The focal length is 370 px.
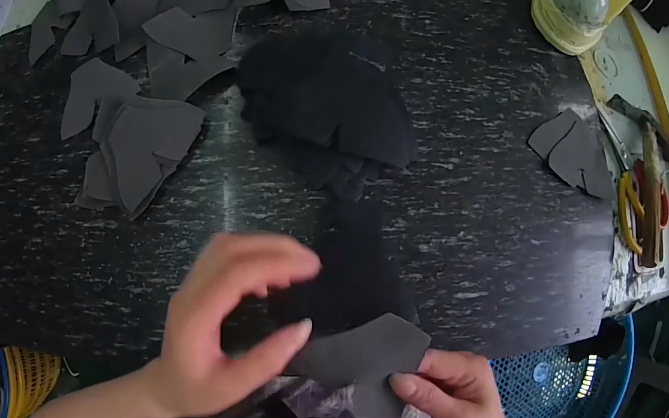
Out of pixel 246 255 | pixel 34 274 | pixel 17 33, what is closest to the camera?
pixel 246 255

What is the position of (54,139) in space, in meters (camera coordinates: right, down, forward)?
(-0.286, -0.074, 0.296)

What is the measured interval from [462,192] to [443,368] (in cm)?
16.0

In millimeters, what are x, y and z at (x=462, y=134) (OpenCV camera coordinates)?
(120, -68, 324)

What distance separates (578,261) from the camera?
12.53 inches

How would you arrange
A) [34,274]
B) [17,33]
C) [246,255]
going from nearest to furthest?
[246,255] → [34,274] → [17,33]

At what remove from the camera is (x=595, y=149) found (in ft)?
1.09

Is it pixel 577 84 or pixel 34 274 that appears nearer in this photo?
pixel 34 274

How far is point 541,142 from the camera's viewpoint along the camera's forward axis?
0.33 meters

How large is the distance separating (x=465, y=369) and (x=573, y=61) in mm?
369

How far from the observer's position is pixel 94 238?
28.9cm

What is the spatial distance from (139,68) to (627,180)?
561 millimetres

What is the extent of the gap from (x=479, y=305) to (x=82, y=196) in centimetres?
38.2

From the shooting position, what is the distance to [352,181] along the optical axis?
0.30 meters

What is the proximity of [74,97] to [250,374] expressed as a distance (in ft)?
1.07

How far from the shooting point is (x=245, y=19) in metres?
0.32

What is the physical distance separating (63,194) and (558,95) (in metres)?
0.53

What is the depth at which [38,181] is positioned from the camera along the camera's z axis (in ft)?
0.96

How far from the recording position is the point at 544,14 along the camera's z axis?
0.33 metres

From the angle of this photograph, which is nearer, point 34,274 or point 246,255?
point 246,255

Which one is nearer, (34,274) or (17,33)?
(34,274)

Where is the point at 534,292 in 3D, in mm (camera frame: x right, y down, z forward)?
(193, 78, 310)

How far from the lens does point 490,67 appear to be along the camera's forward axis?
33.6cm
